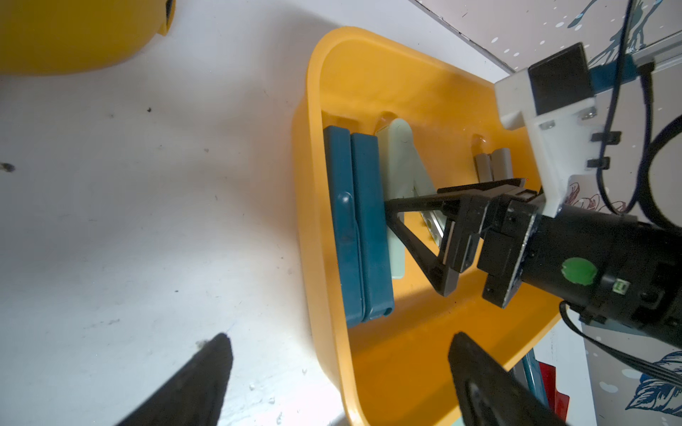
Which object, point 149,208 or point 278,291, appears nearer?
point 149,208

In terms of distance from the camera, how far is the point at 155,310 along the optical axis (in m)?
0.14

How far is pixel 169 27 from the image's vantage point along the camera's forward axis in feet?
0.52

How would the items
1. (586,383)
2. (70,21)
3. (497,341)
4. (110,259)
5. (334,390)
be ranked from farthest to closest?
1. (586,383)
2. (497,341)
3. (334,390)
4. (110,259)
5. (70,21)

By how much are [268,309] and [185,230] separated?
0.245 ft

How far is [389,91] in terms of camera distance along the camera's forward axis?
21.5 centimetres

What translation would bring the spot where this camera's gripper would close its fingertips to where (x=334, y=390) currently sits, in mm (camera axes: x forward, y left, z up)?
(96, 4, -86)

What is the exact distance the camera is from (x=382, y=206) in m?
0.20

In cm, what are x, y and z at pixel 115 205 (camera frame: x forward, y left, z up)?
(13.6, 12.7, 0.1)

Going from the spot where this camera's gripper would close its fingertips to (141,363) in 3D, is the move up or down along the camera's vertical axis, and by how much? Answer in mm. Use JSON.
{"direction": "down", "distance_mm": 31}

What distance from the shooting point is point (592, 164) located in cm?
14.3

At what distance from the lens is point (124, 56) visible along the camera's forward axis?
137 millimetres

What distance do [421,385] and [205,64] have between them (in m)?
0.27

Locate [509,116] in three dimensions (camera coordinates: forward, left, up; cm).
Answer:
(15.8, -11.2, 5.7)

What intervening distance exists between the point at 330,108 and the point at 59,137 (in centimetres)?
16.9

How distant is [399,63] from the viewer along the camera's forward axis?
7.32 inches

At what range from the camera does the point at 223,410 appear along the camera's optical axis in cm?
15.0

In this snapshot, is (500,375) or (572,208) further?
(572,208)

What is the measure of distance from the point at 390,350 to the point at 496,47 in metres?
0.54

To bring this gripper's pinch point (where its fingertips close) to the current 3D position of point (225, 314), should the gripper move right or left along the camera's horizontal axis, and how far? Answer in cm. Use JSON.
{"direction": "left", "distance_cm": 7.6}

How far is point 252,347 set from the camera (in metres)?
0.16

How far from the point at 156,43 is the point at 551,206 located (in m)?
0.27

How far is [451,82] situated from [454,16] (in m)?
0.27

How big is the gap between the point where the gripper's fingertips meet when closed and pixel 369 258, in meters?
0.09

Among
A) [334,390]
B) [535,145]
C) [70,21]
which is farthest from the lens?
[334,390]

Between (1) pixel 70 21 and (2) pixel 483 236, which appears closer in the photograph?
(1) pixel 70 21

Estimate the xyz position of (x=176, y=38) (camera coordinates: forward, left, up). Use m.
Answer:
(0.163, 0.112, 0.108)
